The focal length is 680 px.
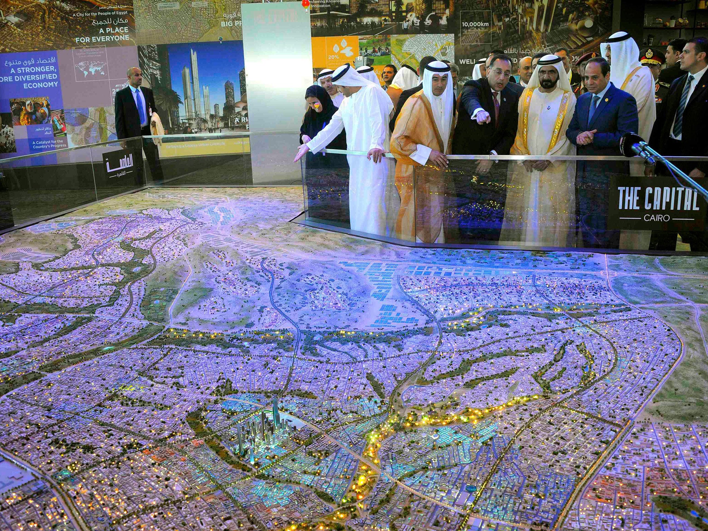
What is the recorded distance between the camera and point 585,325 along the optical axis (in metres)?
3.60

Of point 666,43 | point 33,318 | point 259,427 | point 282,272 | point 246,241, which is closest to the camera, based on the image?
point 259,427

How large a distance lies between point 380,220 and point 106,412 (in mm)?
3077

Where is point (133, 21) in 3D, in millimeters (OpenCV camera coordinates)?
(-3266, -3625, 10031)

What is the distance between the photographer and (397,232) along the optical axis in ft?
17.7

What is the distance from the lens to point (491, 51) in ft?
30.6

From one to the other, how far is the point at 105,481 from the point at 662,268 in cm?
372

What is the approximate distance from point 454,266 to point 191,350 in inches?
79.1

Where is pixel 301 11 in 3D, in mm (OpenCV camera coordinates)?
(-711, -3474, 9234)

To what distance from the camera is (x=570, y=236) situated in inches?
194

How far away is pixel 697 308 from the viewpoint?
3.78 m

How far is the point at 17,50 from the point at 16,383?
8878 millimetres

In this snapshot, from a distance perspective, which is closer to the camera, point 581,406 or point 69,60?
point 581,406

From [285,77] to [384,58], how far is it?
1.41 metres

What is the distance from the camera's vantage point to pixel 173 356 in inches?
135

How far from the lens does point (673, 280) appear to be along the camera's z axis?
4262 mm

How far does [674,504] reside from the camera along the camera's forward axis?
6.86ft

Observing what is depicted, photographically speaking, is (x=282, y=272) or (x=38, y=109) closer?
(x=282, y=272)

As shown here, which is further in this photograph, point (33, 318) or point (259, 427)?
point (33, 318)

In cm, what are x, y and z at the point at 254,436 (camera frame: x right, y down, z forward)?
(-38, 66, 260)

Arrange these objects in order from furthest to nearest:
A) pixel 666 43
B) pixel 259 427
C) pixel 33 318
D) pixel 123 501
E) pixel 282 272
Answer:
pixel 666 43 → pixel 282 272 → pixel 33 318 → pixel 259 427 → pixel 123 501

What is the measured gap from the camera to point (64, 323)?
3949mm

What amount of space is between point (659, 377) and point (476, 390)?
2.67 feet
